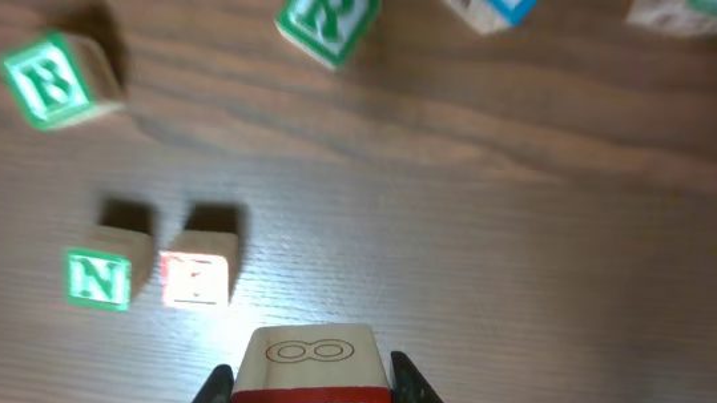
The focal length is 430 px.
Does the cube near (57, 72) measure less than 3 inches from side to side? Yes.
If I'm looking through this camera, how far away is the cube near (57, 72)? About 0.171 meters.
